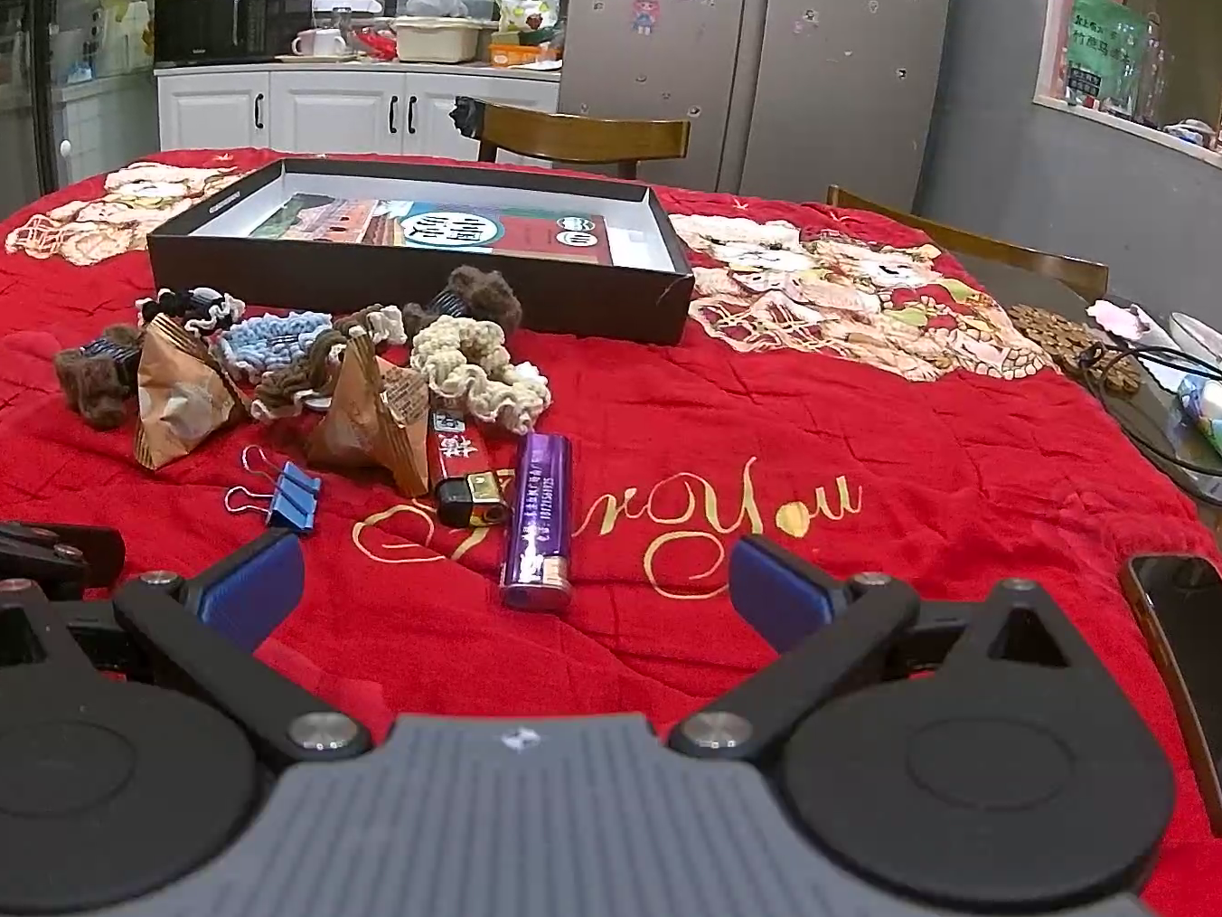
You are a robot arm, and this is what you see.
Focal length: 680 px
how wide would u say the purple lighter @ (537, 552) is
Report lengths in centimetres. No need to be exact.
2 cm.
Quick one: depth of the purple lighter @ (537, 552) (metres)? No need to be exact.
0.21 m.
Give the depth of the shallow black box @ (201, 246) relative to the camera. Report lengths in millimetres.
355 mm.
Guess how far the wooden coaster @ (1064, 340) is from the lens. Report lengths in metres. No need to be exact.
0.47 m.
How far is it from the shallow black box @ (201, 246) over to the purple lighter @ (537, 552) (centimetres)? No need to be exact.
27 cm.
